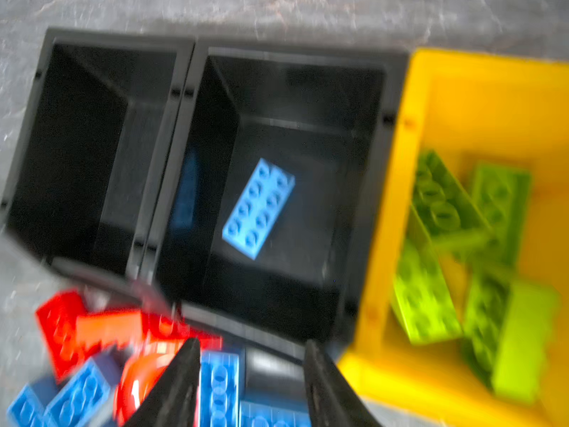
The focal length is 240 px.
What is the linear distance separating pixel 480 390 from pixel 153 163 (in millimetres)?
228

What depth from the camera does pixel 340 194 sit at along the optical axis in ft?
0.658

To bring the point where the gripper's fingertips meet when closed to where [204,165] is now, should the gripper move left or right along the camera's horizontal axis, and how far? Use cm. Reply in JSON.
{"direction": "left", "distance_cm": 4.2}

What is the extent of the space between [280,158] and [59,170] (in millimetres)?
179

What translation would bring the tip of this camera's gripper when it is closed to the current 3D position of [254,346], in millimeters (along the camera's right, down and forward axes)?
(-8, 34, 67)

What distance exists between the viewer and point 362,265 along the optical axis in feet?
0.394

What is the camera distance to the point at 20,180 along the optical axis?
145 mm

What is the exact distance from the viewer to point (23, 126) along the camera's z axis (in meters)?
0.146

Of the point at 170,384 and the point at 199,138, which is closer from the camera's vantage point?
the point at 170,384

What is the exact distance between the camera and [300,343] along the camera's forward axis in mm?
153

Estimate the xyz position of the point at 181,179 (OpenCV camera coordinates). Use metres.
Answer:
(-0.061, -0.019, 0.134)

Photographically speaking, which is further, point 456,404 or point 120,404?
point 120,404

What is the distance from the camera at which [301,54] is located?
0.133m

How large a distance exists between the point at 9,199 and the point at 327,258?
0.235 meters

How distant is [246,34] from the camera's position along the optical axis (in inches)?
8.82

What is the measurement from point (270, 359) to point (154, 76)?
0.757 feet

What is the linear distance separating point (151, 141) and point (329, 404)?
0.237 metres

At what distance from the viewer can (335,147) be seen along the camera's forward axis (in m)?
0.204

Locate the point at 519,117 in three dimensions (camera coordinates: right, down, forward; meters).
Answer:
(0.126, -0.049, 0.148)

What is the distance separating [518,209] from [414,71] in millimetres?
121

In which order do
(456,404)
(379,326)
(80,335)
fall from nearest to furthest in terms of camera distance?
1. (379,326)
2. (456,404)
3. (80,335)

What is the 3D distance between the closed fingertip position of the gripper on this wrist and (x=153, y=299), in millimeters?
88

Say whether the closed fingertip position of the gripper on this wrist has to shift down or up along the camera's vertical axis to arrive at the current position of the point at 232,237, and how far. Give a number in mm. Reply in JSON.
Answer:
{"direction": "up", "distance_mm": 33}

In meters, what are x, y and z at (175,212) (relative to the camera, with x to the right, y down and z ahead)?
(-0.066, -0.001, 0.135)

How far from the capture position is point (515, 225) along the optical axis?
0.584ft

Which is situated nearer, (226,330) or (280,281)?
(226,330)

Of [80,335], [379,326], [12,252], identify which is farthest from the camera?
[12,252]
